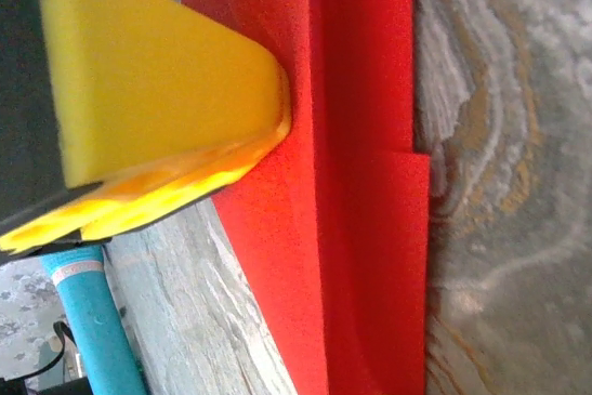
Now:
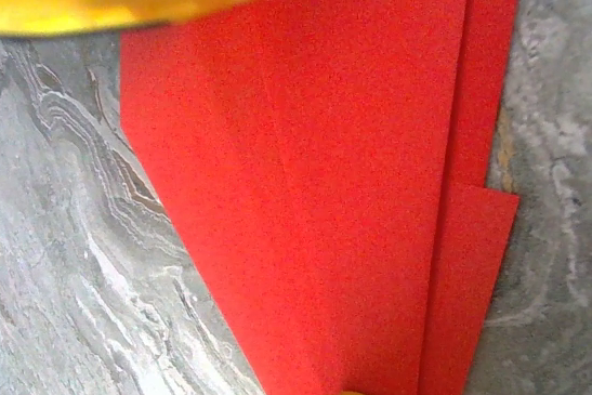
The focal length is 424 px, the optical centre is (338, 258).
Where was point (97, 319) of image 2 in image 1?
[219, 295]
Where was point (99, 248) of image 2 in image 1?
[215, 233]
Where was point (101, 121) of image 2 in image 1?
hidden
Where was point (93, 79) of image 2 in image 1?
hidden
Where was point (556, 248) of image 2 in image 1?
[591, 162]
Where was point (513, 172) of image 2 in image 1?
[533, 84]
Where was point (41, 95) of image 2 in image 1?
hidden
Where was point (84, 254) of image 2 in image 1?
[207, 240]
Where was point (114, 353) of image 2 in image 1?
[231, 324]
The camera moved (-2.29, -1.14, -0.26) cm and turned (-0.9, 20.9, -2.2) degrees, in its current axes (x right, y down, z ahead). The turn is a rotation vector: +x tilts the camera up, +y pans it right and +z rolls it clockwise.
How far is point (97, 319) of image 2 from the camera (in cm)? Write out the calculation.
Same point in image 1: (219, 295)
Lens distortion: small
Without the rotation = (219, 295) rotated by (0.9, -20.9, 2.2) degrees = (22, 286)
Shift in x = 22 - 97 = -75 px
Pixels from centre = 22 - 338 = -316 px
Depth = (focal length * move right - pixels from centre * move ahead) / shift = (424 * (-2.29) - (-316) * (-0.26)) / (-75) = (-970.96 - 82.16) / (-75) = -1053.12 / (-75) = 14.0 cm
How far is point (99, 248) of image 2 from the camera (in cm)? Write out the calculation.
Same point in image 1: (215, 233)
Lens distortion: small
Without the rotation = (215, 233) rotated by (0.9, -20.9, 2.2) degrees = (19, 211)
Shift in x = 19 - 99 = -80 px
Pixels from centre = 19 - 338 = -319 px
Depth = (focal length * move right - pixels from centre * move ahead) / shift = (424 * (-2.29) - (-319) * (-0.26)) / (-80) = (-970.96 - 82.94) / (-80) = -1053.9 / (-80) = 13.2 cm
